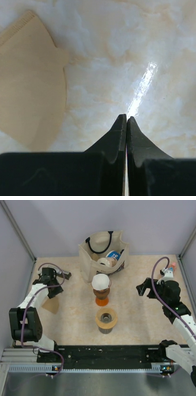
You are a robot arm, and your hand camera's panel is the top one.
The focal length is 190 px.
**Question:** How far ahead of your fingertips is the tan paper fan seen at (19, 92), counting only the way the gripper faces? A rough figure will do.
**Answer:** Moving straight along its axis, the tool tip reaches the level of the tan paper fan seen at (19, 92) after 2 in.

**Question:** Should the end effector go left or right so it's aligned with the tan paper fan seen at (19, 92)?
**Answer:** The tan paper fan seen at (19, 92) is positioned to the gripper's left.

